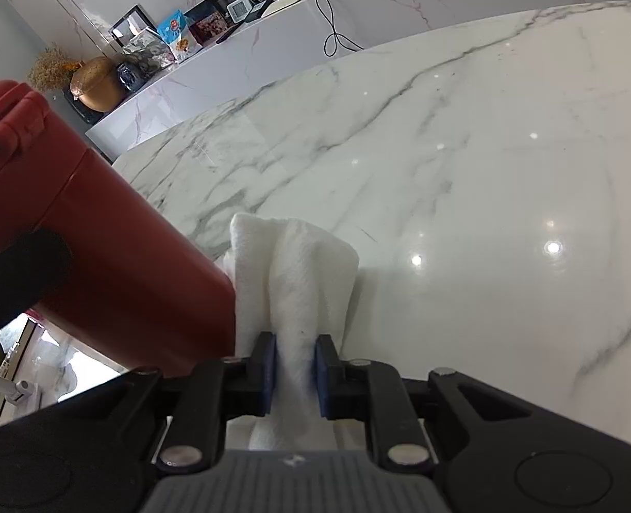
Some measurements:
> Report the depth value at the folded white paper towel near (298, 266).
Depth: 0.146 m.
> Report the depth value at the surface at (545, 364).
Depth: 0.128 m.
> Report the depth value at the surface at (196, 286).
Depth: 0.137 m.
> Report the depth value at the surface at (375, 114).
Depth: 0.291 m.
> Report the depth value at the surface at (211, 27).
Depth: 1.617 m.
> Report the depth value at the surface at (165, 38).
Depth: 1.596 m.
